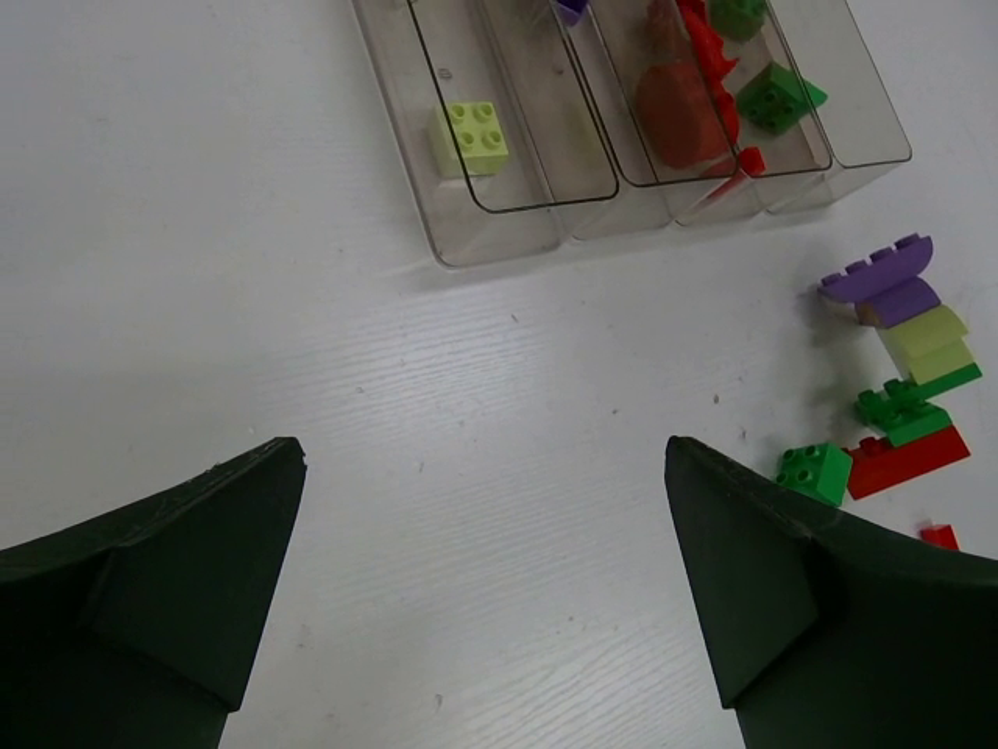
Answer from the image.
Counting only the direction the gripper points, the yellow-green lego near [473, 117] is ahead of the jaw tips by 22.4 centimetres.
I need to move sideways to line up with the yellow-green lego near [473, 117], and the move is 0.9 centimetres to the left.
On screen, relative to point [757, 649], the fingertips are higher.
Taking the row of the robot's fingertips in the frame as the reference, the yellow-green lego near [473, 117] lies above it.
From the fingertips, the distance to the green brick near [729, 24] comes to 43.0 centimetres.
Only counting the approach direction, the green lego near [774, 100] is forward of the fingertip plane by 32.0 centimetres.
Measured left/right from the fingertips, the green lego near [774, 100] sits 18.9 centimetres to the right.
